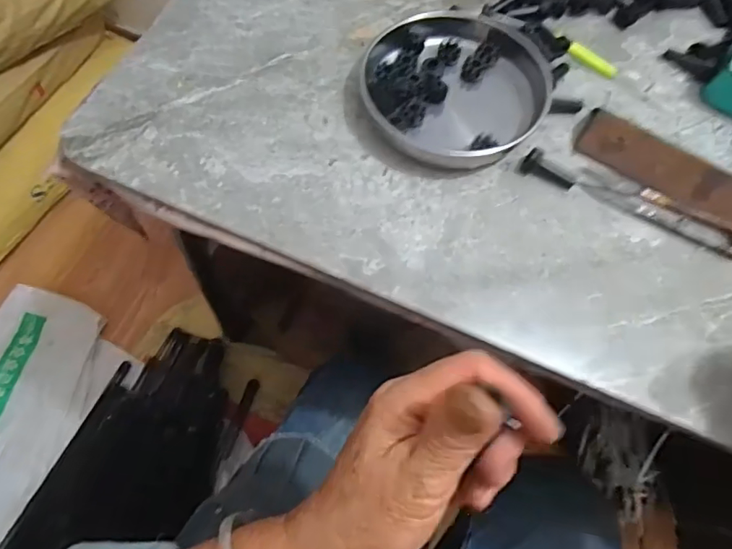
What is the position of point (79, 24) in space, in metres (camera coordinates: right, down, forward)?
(-0.626, -0.547, 1.035)

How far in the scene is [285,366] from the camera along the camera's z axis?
1112mm

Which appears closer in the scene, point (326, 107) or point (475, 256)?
point (475, 256)

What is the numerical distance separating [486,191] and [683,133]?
0.573 feet

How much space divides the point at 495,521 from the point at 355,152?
0.371 metres

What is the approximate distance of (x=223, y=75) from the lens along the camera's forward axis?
40.7cm

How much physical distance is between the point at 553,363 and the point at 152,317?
1.010 m

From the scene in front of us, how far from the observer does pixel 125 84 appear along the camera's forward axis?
0.393m

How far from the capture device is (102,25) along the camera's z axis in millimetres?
1124

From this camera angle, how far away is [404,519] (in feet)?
0.745

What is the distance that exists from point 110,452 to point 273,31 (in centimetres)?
77.6

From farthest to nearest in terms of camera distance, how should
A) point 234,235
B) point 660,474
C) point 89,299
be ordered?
point 89,299 → point 660,474 → point 234,235

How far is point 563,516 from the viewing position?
49.9 centimetres

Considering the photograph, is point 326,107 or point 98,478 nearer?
point 326,107

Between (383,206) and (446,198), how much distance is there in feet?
0.155

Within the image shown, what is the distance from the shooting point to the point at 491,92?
429 millimetres

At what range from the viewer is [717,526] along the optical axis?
2.996ft

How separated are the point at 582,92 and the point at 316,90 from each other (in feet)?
0.728

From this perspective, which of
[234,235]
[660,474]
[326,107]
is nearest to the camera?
[234,235]

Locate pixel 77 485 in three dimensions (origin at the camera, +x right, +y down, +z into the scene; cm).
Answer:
(-49.2, 35.2, 89.5)

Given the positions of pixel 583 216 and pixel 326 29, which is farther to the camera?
pixel 326 29

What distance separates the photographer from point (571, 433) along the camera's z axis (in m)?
1.093

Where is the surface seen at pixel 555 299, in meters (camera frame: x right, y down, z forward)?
(0.125, 0.014, 0.369)
